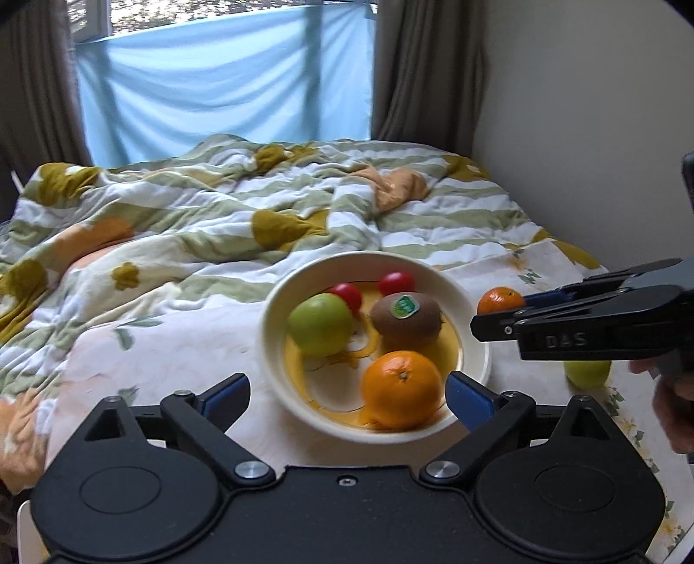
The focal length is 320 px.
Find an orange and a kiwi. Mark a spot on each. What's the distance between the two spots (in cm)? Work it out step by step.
Orange: at (401, 388), depth ≈ 20.6 cm
Kiwi: at (406, 319), depth ≈ 25.7 cm
Offset across the image ≈ 4.4 cm
Depth offset = 25.7 - 20.6 = 5.1 cm
Straight-line distance = sqrt(offset across the image^2 + depth offset^2) = sqrt(4.4^2 + 5.1^2) = 6.7 cm
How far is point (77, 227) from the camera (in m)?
0.586
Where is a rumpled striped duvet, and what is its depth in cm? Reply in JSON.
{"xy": [217, 224], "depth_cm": 66.1}
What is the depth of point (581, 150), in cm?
68.4
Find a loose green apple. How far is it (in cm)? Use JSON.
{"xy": [586, 373], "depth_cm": 23.7}
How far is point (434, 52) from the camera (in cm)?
98.1
